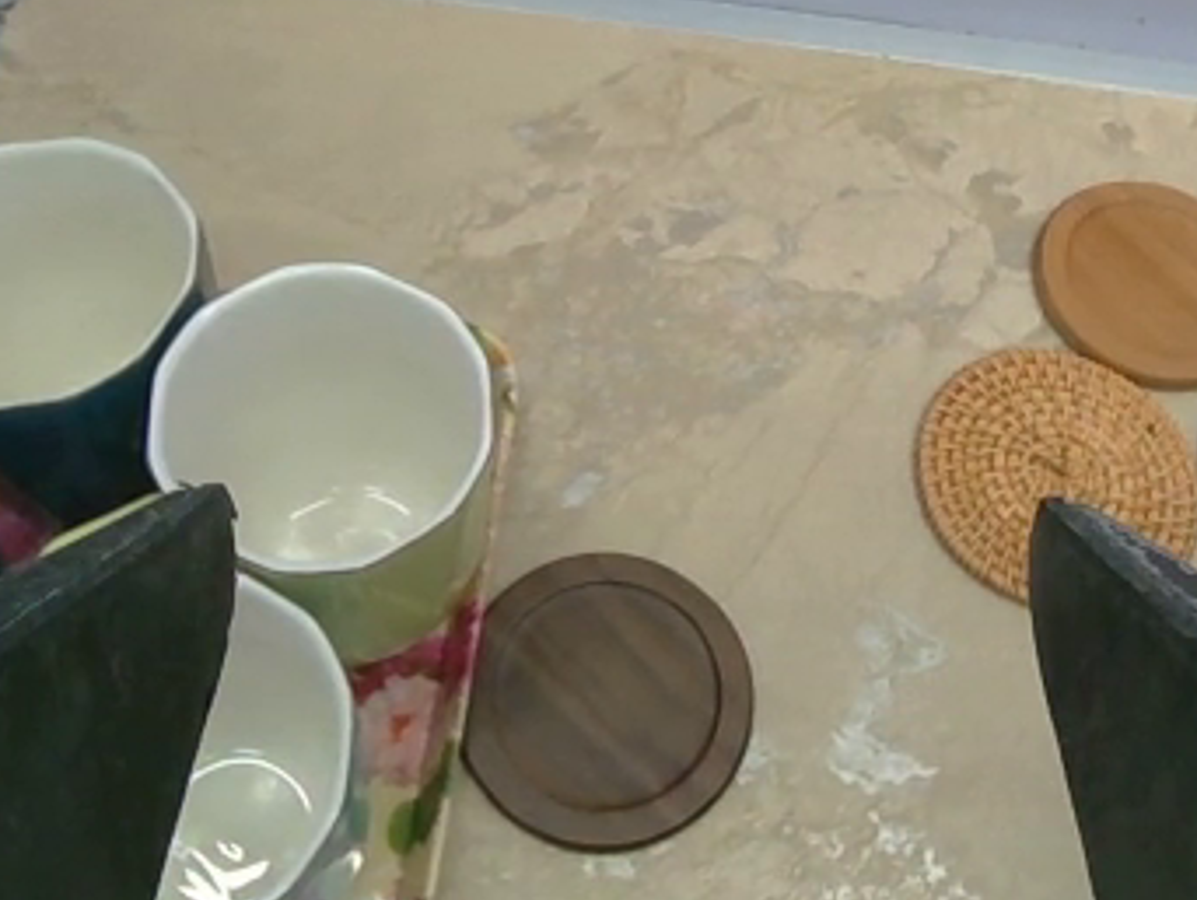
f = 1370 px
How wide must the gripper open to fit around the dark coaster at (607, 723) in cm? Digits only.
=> 8.3
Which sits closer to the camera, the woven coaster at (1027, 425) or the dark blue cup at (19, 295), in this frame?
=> dark blue cup
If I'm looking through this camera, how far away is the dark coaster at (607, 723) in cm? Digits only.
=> 40.7
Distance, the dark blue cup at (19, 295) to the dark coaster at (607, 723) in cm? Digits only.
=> 20.6
